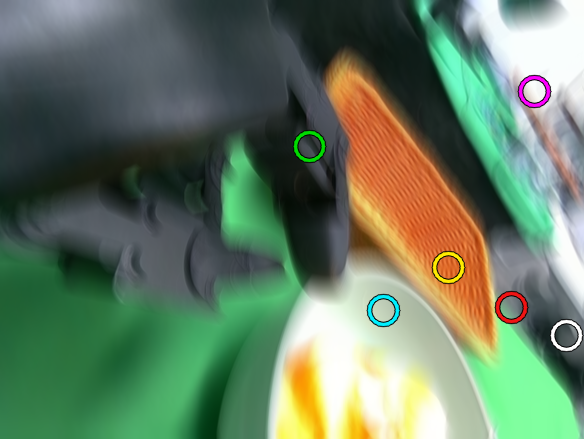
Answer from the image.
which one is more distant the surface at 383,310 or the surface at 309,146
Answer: The surface at 383,310
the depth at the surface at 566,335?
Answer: 1585 millimeters
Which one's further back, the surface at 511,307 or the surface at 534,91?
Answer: The surface at 534,91
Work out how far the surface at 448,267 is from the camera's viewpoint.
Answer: 446 millimeters
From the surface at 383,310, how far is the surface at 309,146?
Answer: 189 millimeters
